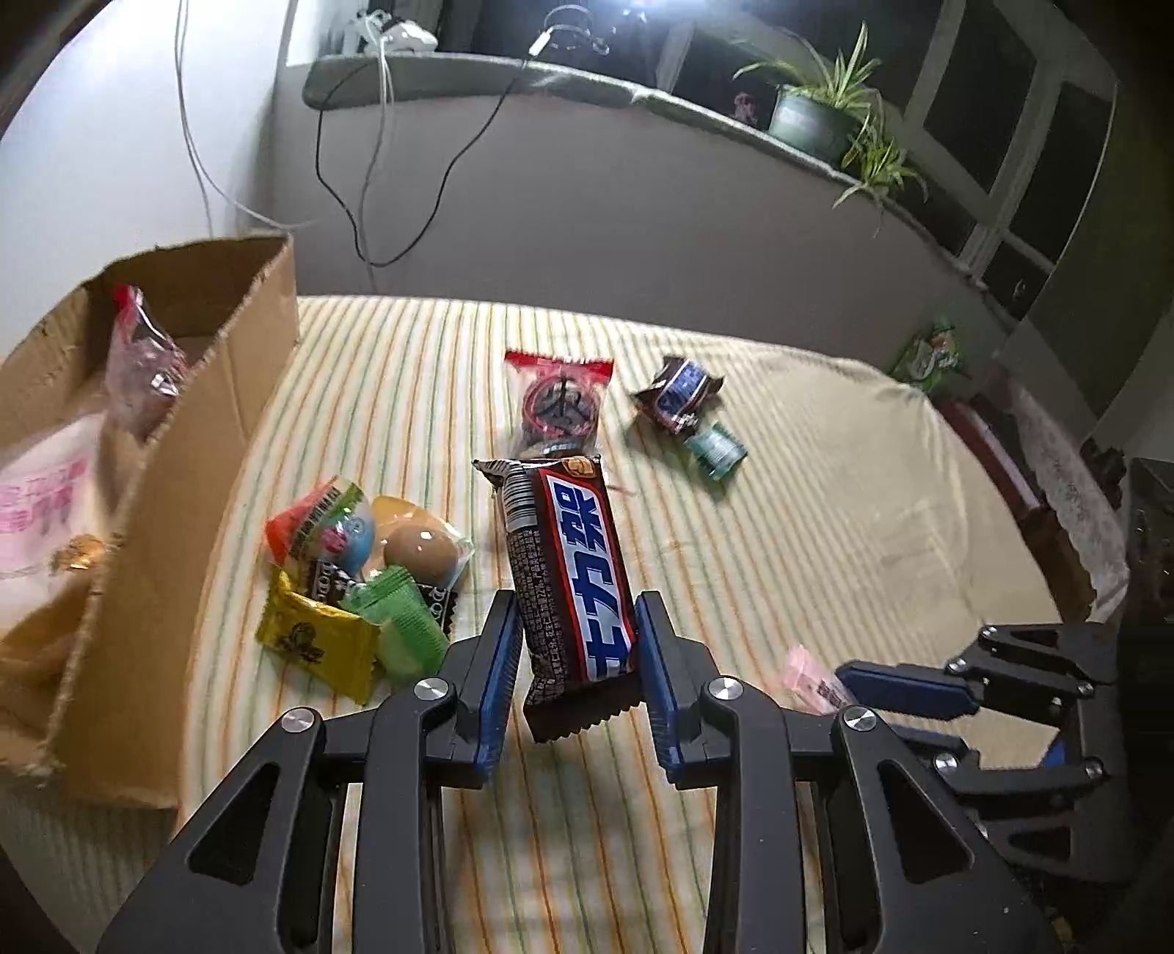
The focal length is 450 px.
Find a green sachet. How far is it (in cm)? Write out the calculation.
Location: (716, 448)
Edge pixels: (696, 432), (735, 471)
Span in the image = sqrt((735 - 696)**2 + (471 - 432)**2) = 55 px
Actual span ~ 2.9 cm
Depth = focal length * actual span / span in the image = 450 * 2.9 / 55 = 23.7 cm
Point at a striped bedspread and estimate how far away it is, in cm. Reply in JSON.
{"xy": [844, 529], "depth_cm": 22.4}
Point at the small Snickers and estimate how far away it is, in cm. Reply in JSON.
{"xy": [679, 393], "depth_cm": 23.5}
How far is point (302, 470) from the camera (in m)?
0.164
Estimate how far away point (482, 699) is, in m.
0.077
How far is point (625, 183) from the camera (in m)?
0.498
